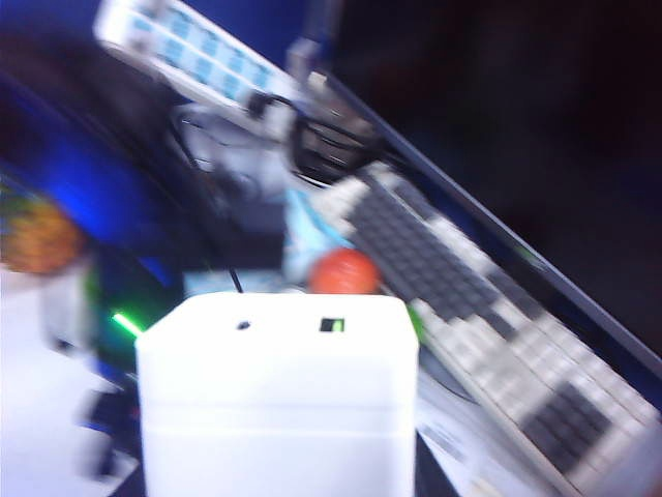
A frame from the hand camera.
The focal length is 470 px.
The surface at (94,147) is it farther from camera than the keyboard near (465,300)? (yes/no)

No.

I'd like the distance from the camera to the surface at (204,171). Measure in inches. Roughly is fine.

Approximately 9 inches.

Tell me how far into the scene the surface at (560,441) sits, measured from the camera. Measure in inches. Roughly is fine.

Somewhere near 18 inches.

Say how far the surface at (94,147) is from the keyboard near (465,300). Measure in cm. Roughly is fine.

It's about 43 centimeters.

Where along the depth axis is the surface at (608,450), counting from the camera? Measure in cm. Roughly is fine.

Roughly 45 centimeters.

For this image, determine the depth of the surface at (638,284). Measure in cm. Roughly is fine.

Its depth is about 35 centimeters.

